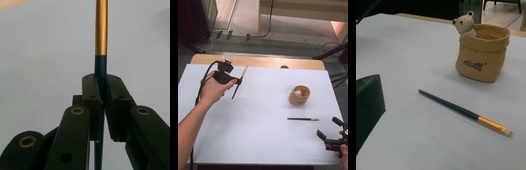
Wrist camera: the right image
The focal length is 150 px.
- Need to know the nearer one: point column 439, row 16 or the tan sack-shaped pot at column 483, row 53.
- the tan sack-shaped pot at column 483, row 53
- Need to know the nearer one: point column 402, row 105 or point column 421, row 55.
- point column 402, row 105
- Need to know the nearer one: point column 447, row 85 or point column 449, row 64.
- point column 447, row 85
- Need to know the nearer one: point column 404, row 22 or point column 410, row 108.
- point column 410, row 108
